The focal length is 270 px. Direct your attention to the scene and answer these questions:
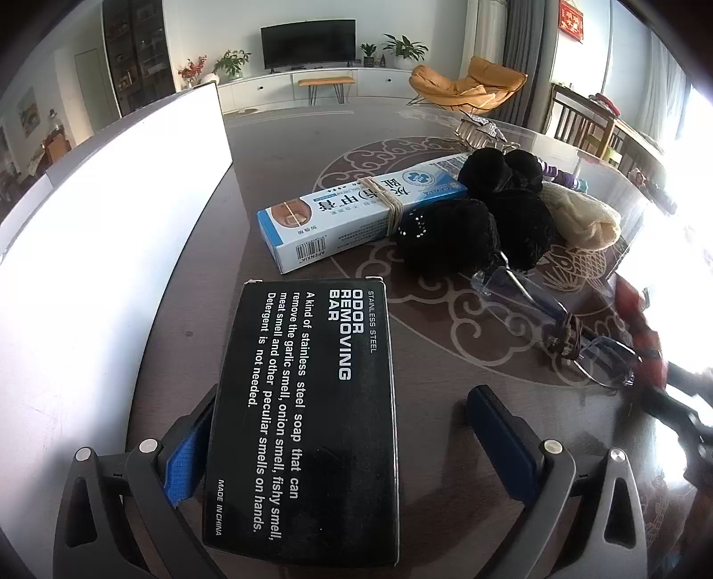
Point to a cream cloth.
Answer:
(583, 218)

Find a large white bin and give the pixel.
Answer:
(111, 201)

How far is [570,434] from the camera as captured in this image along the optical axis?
0.320ft

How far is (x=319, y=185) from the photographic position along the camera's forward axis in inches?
8.52

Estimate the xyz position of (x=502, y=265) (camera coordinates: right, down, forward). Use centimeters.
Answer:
(7.9, -2.3, 12.6)

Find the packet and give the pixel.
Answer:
(651, 365)

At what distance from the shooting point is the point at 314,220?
149 mm

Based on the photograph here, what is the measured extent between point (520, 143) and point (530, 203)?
345 millimetres

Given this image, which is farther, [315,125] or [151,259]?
[315,125]

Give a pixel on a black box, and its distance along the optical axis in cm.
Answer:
(303, 419), 7.8 cm

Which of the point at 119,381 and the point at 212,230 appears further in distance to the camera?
the point at 212,230

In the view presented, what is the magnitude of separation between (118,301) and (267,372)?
0.097 m

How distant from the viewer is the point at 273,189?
215 mm

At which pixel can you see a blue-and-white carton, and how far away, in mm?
[356,214], 152 mm

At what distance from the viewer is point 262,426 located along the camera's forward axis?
76 mm

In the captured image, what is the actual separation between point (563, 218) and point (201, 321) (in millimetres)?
273

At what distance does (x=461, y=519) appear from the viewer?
0.083m

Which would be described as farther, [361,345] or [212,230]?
[212,230]

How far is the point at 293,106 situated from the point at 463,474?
9.435ft

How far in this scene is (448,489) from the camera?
9.1 cm

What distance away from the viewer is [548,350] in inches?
4.96

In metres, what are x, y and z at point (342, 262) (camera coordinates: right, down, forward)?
(-0.005, -0.028, 0.162)
